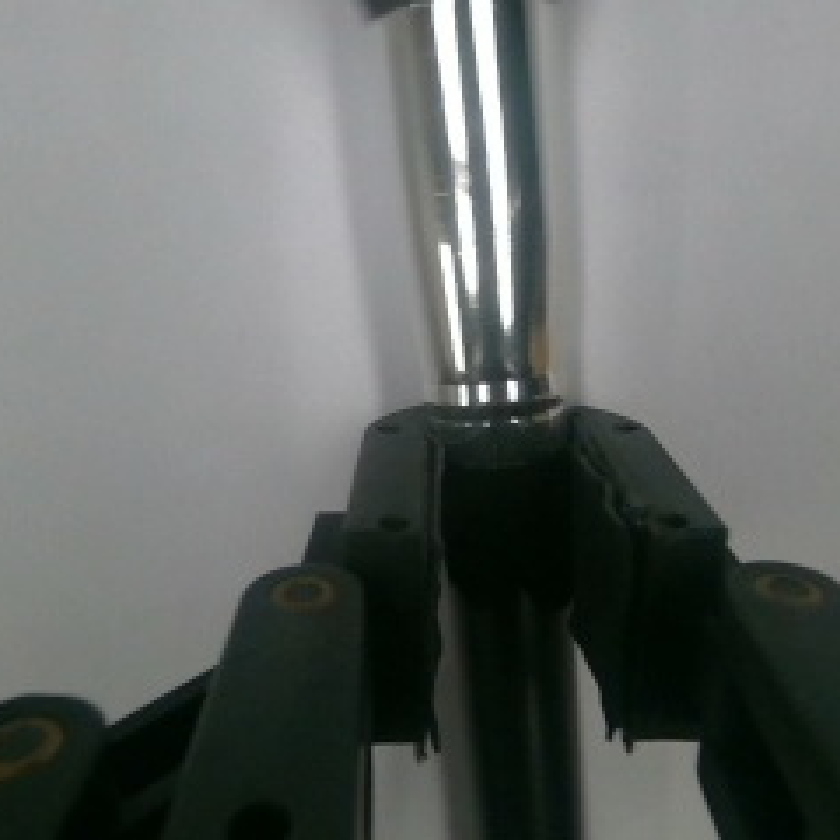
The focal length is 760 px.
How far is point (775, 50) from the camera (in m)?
0.09
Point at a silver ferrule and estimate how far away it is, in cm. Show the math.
Position in the image: (460, 50)
Opposite edges: (415, 217), (540, 203)
Size in pixels = sqrt((540 - 415)^2 + (217 - 203)^2) = 126 px
True size: about 1.4 cm
Distance from the camera = focal length * true size / size in pixels = 760 * 1.4 / 126 = 8.4 cm
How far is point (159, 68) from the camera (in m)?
0.10
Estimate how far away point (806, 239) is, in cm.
9.9
